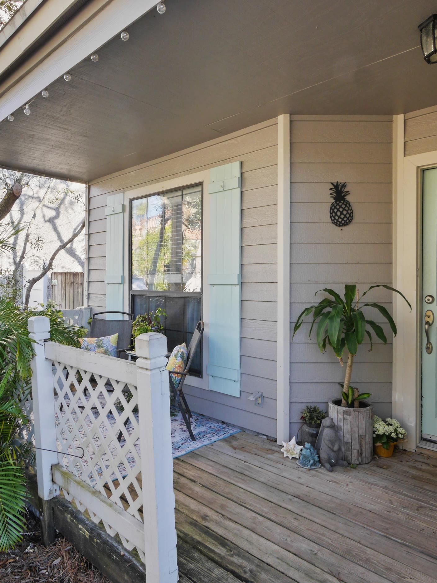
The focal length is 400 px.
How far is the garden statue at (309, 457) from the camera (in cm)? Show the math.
Endpoints: (308, 443), (308, 468)
Real size ≈ 17.9 cm
Apparent size = 468 − 443 = 25 px
Distance = focal length × real size / apparent size = 400 × 17.9 / 25 = 286.4 cm
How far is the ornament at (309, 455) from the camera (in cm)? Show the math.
Endpoints: (308, 442), (308, 468)
Real size ≈ 18.0 cm
Apparent size = 468 − 442 = 26 px
Distance = focal length × real size / apparent size = 400 × 18.0 / 26 = 276.9 cm
